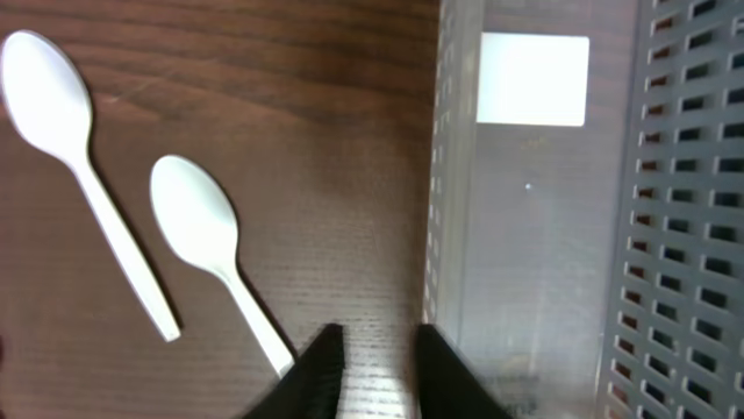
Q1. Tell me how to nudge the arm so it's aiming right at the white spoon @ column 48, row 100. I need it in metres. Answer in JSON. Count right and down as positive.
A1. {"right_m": -0.160, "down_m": -0.040}

